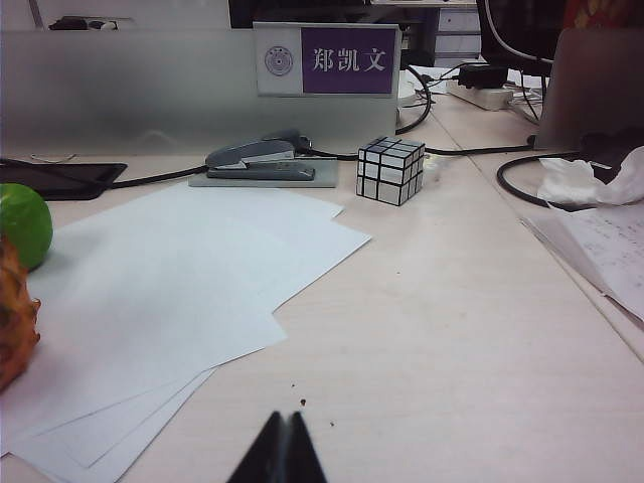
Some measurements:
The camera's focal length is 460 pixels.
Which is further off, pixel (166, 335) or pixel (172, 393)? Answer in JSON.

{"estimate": "pixel (166, 335)"}

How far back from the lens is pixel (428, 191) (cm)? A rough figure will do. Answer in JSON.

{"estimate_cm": 55}

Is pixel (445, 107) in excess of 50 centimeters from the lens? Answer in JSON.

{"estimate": true}

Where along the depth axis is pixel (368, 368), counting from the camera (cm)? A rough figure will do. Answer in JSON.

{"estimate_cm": 30}

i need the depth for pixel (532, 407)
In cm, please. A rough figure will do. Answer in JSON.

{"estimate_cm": 28}

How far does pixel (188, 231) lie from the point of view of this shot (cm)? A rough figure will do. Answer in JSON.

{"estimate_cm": 46}

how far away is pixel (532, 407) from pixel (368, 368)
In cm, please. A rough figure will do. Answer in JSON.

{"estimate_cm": 10}

